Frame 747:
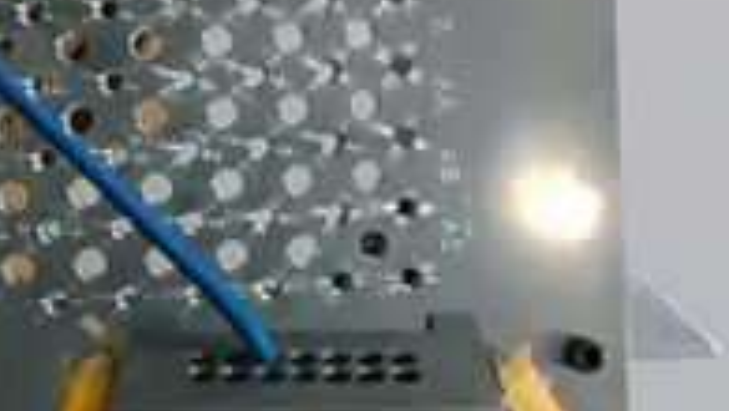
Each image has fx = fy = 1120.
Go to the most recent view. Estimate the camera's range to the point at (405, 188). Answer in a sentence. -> Judging by eye, the point at (405, 188) is 320 mm from the camera.
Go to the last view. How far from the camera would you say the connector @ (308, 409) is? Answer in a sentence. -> The connector @ (308, 409) sits 114 mm from the camera.
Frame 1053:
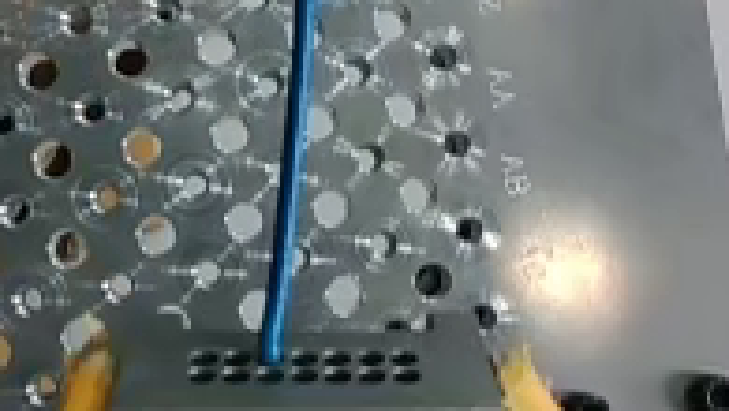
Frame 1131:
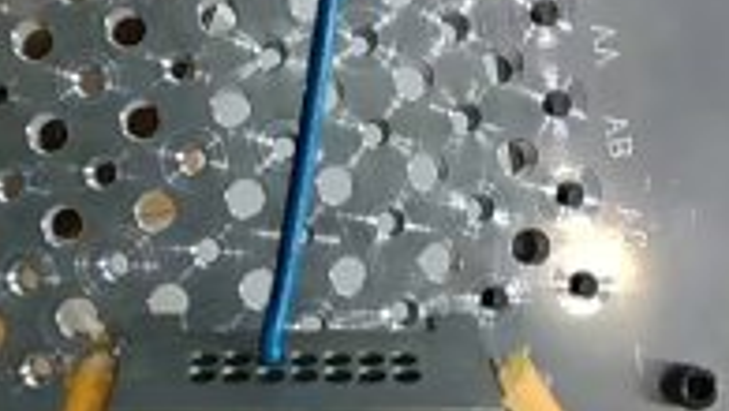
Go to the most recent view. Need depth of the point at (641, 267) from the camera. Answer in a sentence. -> Seen from the camera, the point at (641, 267) lies at a depth of 253 mm.
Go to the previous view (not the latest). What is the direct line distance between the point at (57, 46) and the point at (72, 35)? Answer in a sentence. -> Between the point at (57, 46) and the point at (72, 35), the distance is 4 mm.
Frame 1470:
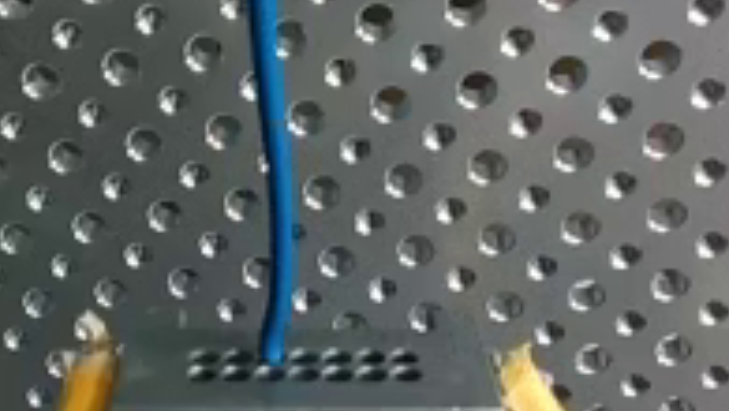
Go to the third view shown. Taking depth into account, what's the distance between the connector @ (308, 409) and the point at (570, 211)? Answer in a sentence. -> The connector @ (308, 409) and the point at (570, 211) sit about 147 mm from each other.
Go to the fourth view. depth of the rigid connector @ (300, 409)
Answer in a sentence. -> The rigid connector @ (300, 409) sits 116 mm from the camera.
